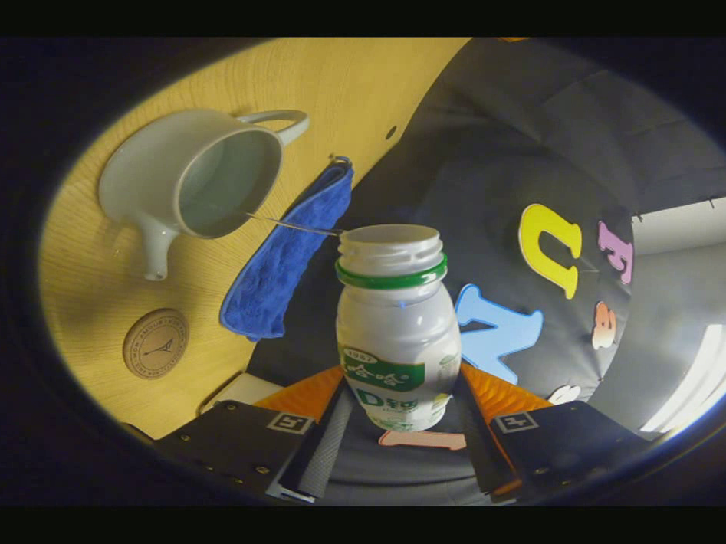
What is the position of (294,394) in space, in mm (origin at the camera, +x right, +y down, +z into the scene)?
(-38, 70, 99)

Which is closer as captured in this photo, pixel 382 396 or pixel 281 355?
pixel 382 396

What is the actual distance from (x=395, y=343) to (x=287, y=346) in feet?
1.406

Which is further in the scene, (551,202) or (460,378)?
(551,202)

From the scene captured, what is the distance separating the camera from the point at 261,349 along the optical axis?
0.451 m

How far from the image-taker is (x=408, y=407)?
0.332ft

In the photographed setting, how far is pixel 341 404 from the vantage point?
0.103 meters

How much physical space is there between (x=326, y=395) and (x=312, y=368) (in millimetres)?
387

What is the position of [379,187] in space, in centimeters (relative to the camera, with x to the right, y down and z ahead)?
(3.4, -23.5, 53.0)

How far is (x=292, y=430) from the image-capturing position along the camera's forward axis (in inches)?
2.36

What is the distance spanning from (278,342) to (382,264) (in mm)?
448

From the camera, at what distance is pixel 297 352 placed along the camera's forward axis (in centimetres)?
44.6

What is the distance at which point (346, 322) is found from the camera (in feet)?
0.316

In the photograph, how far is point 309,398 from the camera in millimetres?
97

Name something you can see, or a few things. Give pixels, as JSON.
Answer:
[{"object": "open teapot", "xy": [192, 175]}]

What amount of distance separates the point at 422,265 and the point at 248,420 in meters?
0.098

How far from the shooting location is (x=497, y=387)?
0.090 m

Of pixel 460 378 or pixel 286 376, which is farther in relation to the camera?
pixel 286 376
